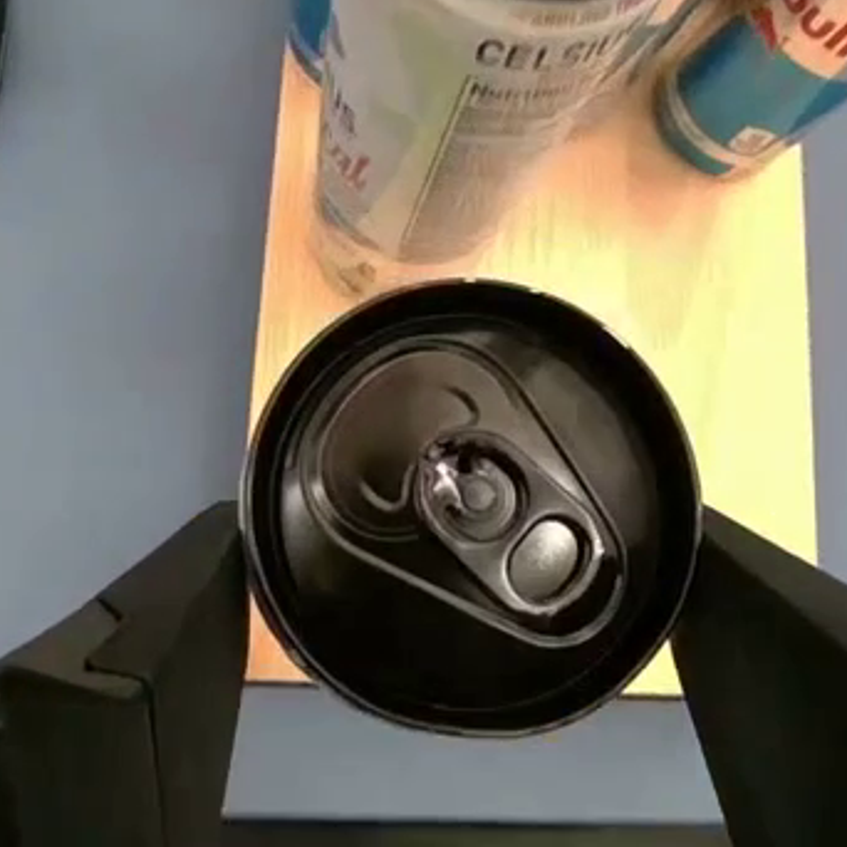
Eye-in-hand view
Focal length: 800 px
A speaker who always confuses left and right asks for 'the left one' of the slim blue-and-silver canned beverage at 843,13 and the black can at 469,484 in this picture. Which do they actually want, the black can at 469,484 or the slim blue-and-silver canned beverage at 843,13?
The slim blue-and-silver canned beverage.
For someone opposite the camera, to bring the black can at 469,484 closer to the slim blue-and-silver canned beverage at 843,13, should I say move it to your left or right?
Left.
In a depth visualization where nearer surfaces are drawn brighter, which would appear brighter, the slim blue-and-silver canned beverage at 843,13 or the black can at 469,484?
The black can.
